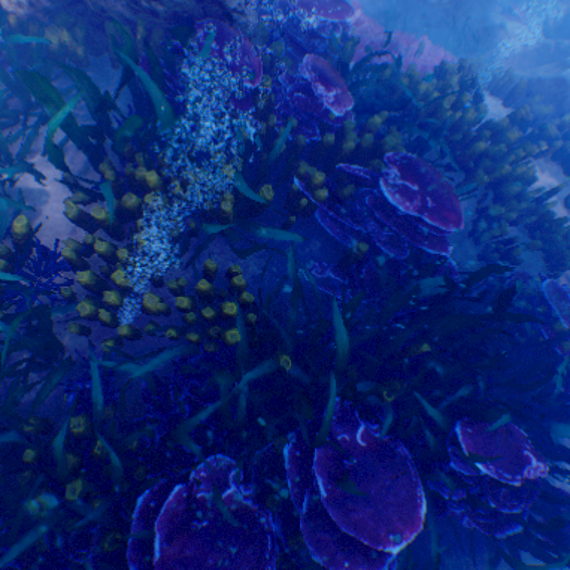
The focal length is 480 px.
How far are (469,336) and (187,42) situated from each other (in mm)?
3920

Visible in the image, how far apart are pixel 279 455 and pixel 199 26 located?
4174 mm

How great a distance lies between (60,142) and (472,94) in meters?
6.58

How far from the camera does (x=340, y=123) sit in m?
5.49

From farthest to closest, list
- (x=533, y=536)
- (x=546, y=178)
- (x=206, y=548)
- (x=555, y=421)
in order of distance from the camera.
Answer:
(x=546, y=178) → (x=555, y=421) → (x=533, y=536) → (x=206, y=548)

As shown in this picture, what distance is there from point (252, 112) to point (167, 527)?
4.04 meters

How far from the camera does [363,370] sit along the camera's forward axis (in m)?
4.62

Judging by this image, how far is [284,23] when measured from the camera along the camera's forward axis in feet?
20.7

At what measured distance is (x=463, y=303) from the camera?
4720 millimetres

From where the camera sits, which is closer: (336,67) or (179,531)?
(179,531)

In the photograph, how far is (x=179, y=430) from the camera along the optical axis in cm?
397

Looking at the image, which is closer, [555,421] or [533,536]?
[533,536]

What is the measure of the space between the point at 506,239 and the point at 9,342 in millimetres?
6306

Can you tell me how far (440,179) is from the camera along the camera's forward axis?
16.2 ft

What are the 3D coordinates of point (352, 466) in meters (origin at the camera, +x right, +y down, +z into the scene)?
(0.56, 1.49, 3.98)

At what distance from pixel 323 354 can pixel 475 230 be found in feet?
10.7

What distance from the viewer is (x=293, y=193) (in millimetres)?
5015

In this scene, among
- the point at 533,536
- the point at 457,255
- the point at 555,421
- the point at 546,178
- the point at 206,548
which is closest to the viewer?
the point at 206,548

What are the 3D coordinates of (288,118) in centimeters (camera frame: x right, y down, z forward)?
(4, -184, 521)

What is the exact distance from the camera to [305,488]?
3992 mm

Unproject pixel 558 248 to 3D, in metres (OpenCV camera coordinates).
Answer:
(4.22, -0.58, 7.40)

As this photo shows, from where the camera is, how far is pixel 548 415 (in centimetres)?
541

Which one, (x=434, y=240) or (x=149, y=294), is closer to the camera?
(x=149, y=294)
